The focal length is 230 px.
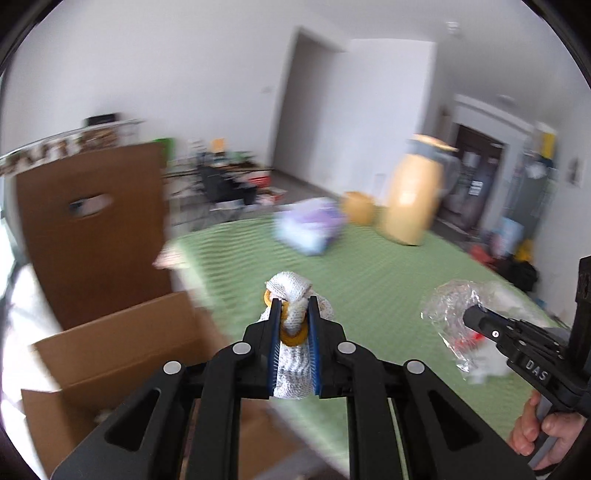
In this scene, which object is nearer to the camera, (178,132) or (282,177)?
(178,132)

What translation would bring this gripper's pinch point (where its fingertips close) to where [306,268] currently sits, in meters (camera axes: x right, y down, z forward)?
(0.025, 0.002, 0.266)

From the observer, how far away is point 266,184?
8.978 ft

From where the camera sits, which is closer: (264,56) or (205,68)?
(205,68)

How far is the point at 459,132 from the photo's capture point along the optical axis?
10.588ft

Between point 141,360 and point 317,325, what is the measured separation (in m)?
0.311

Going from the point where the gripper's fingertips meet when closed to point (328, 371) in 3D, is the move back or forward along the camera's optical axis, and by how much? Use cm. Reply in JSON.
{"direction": "back", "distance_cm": 6.5}

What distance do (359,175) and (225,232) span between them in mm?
2910

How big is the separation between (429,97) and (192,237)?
10.396ft

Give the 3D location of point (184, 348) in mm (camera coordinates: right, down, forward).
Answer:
(-169, 157, 303)

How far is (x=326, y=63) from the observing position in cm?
272.3

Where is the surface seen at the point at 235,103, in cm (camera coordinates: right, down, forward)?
(-61.4, -155.2, 202.7)

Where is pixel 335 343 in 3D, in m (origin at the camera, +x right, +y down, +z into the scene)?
(0.016, 0.035, 0.078)

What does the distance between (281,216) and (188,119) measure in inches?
81.06

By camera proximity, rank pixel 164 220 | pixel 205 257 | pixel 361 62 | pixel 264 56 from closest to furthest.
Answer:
pixel 205 257, pixel 164 220, pixel 264 56, pixel 361 62

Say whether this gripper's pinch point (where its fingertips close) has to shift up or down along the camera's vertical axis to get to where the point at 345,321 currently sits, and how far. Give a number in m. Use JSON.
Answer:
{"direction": "down", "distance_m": 0.069}

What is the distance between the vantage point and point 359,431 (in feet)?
0.128

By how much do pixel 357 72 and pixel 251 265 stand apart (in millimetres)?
3455

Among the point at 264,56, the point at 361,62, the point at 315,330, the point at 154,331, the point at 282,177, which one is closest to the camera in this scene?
the point at 315,330

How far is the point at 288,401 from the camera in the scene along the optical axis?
0.630 ft

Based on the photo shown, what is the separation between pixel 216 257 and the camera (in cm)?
37.0

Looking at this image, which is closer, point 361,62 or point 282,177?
point 361,62

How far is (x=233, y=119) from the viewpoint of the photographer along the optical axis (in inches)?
83.67

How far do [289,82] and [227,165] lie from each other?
2629mm

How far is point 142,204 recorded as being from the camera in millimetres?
401

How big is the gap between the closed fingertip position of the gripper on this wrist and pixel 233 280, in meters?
0.219

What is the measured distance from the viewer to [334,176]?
3281 mm
